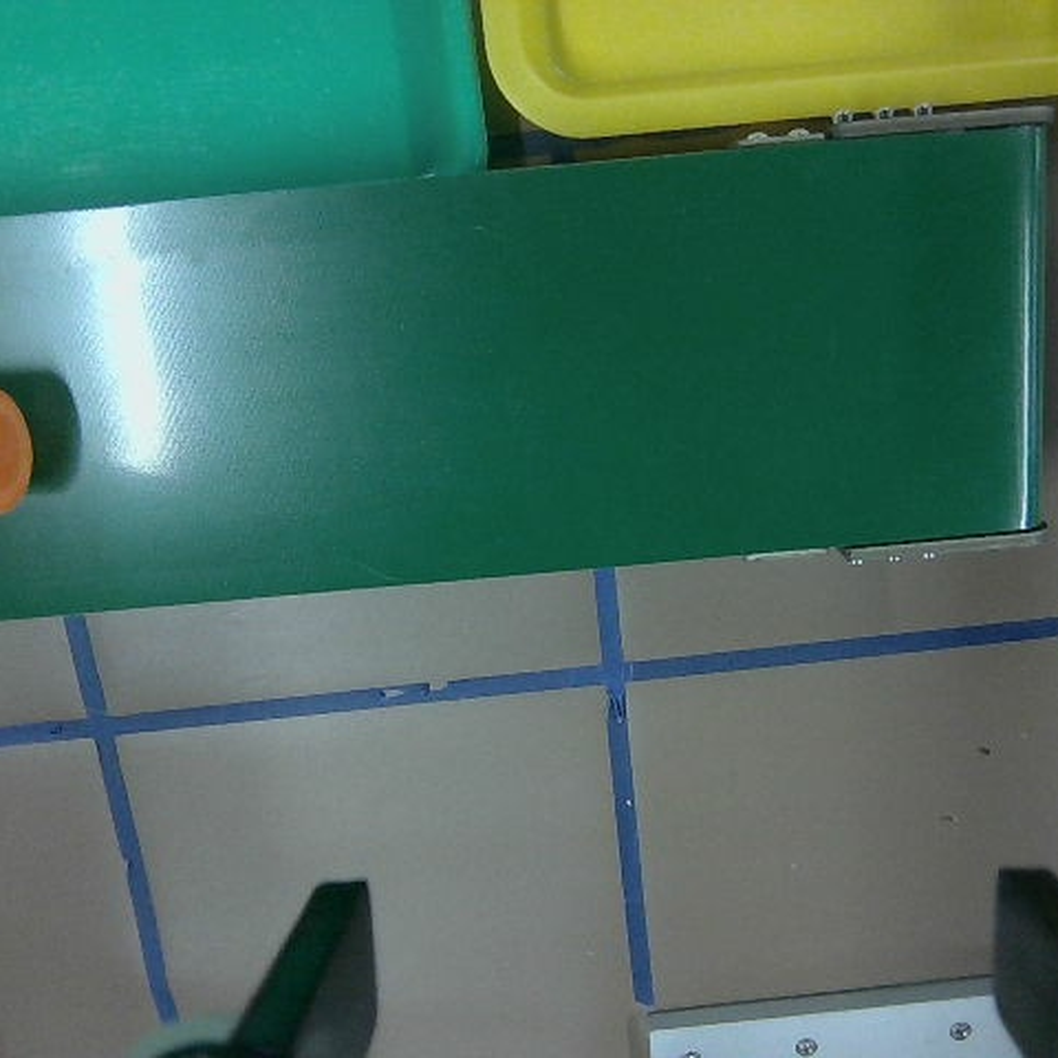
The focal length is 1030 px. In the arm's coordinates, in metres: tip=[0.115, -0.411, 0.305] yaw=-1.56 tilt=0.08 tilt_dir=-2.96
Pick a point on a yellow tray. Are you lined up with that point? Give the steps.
Yellow tray: at (589, 67)
Where the gripper would land: (624, 560)
Error right in the picture ≈ -0.008 m
Error up in the picture ≈ 0.194 m
Picture right, in the arm's axes = (cos(yaw), sin(yaw)) = (cos(-1.56), sin(-1.56)) = (0.011, -1.000)
Picture up, in the arm's axes = (-sin(yaw), cos(yaw)) = (1.000, 0.011)
Move = error right * picture right + error up * picture up = -0.008 * (0.011, -1.000) + 0.194 * (1.000, 0.011) = (0.194, 0.010) m
Target = tip + move = (0.115, -0.411) + (0.194, 0.010) = (0.309, -0.401) m
Length of the move = sqrt(0.194^2 + 0.010^2) = 0.194 m
Lined up (within 0.02 m)? 0.194 >= 0.02, so no
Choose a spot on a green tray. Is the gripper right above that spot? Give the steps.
Green tray: at (31, 104)
Where the gripper would land: (624, 560)
Error right in the picture ≈ -0.236 m
Error up in the picture ≈ 0.186 m
Picture right, in the arm's axes = (cos(yaw), sin(yaw)) = (cos(-1.56), sin(-1.56)) = (0.011, -1.000)
Picture up, in the arm's axes = (-sin(yaw), cos(yaw)) = (1.000, 0.011)
Move = error right * picture right + error up * picture up = -0.236 * (0.011, -1.000) + 0.186 * (1.000, 0.011) = (0.183, 0.238) m
Target = tip + move = (0.115, -0.411) + (0.183, 0.238) = (0.298, -0.173) m
Length of the move = sqrt(0.183^2 + 0.238^2) = 0.300 m
Lined up (within 0.02 m)? 0.300 >= 0.02, so no
